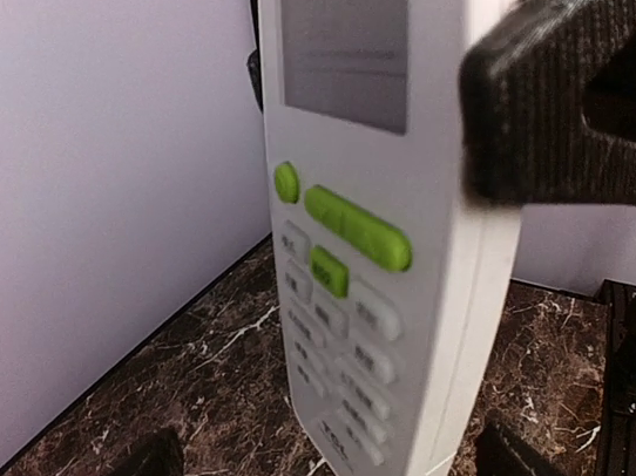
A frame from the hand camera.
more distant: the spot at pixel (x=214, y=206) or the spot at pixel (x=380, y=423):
The spot at pixel (x=214, y=206)
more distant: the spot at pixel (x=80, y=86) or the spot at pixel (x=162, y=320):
The spot at pixel (x=162, y=320)
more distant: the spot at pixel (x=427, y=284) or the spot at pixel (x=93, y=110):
The spot at pixel (x=93, y=110)
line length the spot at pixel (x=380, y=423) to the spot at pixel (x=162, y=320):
72.3 cm
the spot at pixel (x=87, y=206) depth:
54.3 cm
